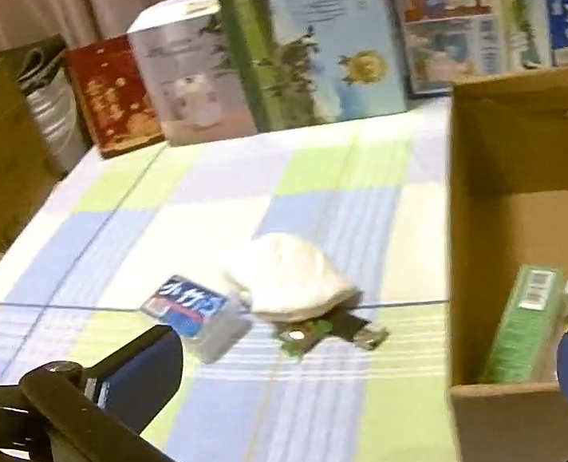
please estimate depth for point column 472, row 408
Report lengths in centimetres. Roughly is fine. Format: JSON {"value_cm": 25}
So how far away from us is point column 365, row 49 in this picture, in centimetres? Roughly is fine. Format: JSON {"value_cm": 70}
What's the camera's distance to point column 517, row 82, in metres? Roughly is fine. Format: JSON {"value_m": 0.48}
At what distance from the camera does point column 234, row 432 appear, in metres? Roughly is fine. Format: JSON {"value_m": 0.43}
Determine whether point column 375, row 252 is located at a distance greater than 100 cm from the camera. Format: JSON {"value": false}
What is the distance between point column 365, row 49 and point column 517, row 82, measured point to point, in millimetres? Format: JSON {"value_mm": 264}
